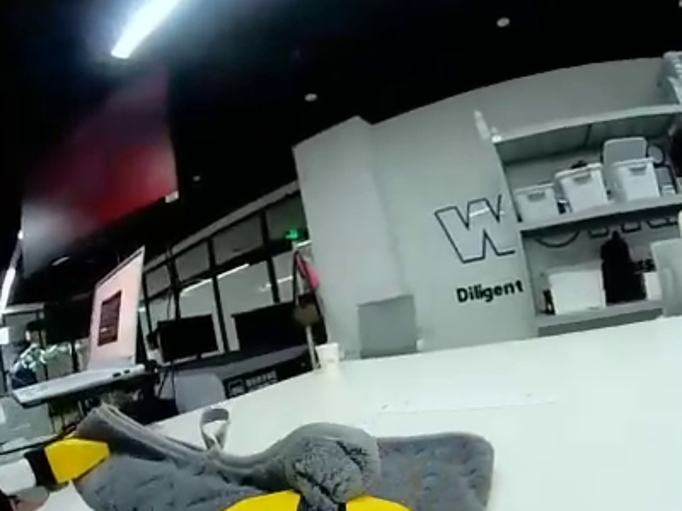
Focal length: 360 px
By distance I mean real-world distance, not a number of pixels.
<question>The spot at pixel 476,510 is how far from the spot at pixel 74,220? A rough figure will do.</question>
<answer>Estimated: 0.88 metres.</answer>
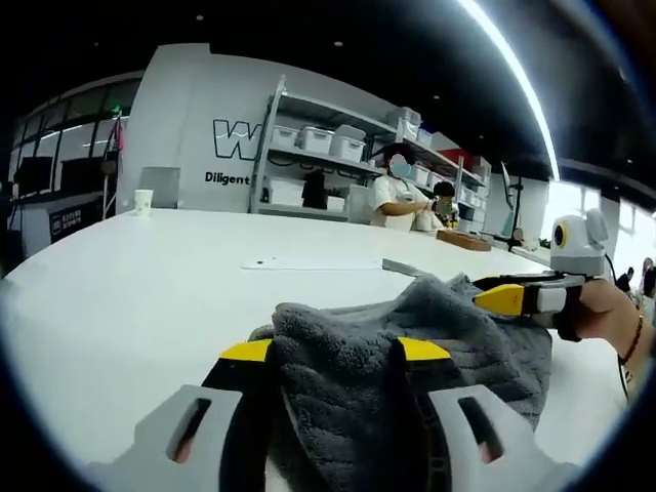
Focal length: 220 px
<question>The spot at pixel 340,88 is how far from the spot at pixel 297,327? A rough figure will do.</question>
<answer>Estimated: 3.19 metres.</answer>
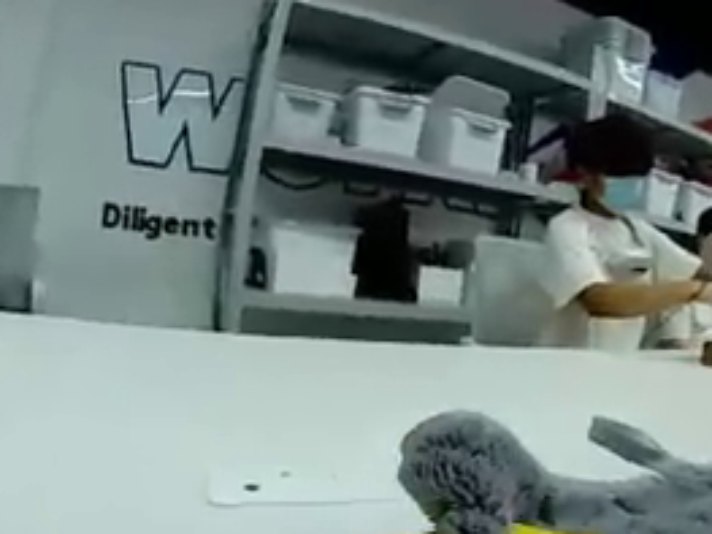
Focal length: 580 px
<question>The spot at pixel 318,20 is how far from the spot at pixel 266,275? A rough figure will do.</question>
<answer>Estimated: 1.02 metres.</answer>
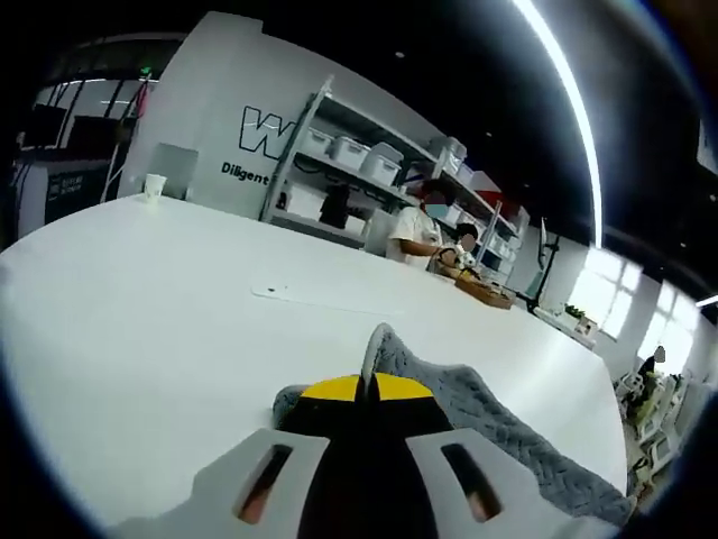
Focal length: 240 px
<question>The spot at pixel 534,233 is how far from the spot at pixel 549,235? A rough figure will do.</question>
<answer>Estimated: 0.43 metres.</answer>
